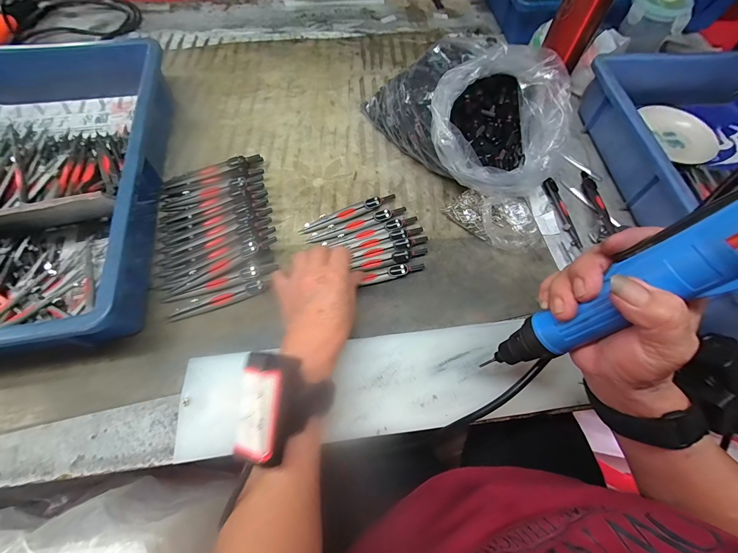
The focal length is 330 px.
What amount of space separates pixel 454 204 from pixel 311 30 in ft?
1.54

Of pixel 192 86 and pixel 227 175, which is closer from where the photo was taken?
pixel 227 175

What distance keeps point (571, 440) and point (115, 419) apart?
0.53m

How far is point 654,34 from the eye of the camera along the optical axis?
0.54m

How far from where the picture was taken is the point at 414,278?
39.0 centimetres

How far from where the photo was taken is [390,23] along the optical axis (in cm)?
63.1

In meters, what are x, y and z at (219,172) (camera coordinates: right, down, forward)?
(-0.195, -0.136, 0.427)

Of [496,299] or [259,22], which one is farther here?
[259,22]

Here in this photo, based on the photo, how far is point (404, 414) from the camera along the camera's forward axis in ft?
1.03

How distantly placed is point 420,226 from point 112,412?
1.273 ft

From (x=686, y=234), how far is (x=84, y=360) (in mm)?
502

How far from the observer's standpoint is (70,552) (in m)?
0.20

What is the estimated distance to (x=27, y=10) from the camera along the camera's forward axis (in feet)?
1.89

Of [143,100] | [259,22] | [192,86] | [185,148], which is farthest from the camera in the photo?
[259,22]

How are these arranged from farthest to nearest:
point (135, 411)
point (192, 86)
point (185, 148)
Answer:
1. point (192, 86)
2. point (185, 148)
3. point (135, 411)

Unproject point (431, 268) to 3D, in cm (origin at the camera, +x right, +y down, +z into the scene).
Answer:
(7.6, -1.0, 39.9)

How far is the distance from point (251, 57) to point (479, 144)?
0.43 m

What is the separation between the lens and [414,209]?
43.6 centimetres

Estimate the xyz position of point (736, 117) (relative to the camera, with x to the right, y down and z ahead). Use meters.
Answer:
(0.589, -0.255, 0.523)

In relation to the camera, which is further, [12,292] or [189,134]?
[189,134]

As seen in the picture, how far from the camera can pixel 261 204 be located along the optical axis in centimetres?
40.4

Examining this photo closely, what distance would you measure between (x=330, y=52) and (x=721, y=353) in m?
0.66

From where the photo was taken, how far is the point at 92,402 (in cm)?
32.0
